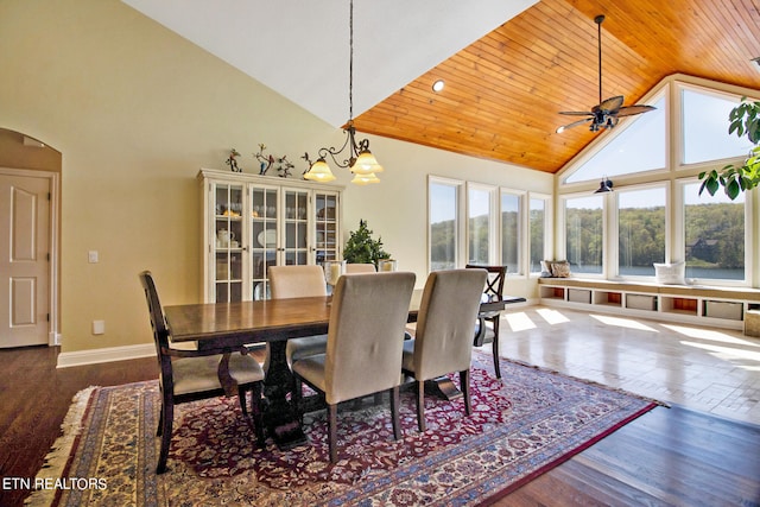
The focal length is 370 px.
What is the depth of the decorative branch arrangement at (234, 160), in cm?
416.0
